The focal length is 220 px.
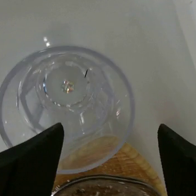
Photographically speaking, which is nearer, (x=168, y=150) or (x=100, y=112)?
(x=168, y=150)

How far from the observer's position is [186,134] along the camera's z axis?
25.8cm

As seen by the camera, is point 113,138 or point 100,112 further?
point 100,112

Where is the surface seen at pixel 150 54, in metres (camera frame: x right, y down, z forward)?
(0.055, -0.045, 0.224)

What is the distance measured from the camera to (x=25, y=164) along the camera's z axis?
0.298ft

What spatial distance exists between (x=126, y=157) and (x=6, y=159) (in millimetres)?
146

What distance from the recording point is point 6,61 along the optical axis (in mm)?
207

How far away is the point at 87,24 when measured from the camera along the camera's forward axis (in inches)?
8.17

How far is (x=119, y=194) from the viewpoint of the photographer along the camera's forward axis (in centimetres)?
22.7

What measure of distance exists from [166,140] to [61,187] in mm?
138

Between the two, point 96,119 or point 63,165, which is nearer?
point 63,165

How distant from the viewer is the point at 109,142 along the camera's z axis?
0.21m

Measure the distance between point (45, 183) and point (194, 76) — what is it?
197mm

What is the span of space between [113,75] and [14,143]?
0.398ft

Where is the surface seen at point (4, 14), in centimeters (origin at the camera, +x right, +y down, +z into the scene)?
(-8.0, -7.3, 19.6)

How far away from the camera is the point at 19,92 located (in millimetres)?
216

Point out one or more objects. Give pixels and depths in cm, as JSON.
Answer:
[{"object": "plate", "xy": [127, 159], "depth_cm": 21.5}]

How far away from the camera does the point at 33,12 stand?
19.8 cm
